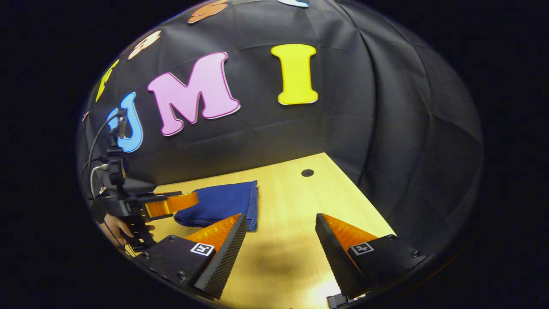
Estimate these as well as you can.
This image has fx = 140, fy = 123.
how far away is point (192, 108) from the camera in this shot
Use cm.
Around 43.0 centimeters.
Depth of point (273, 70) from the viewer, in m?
Around 0.421 meters.
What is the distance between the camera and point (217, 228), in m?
Around 0.107 meters.
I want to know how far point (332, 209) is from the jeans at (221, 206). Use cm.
Around 36.5 centimeters.
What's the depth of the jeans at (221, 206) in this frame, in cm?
Around 42.1 centimeters.
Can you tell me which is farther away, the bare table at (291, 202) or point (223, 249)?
The bare table at (291, 202).
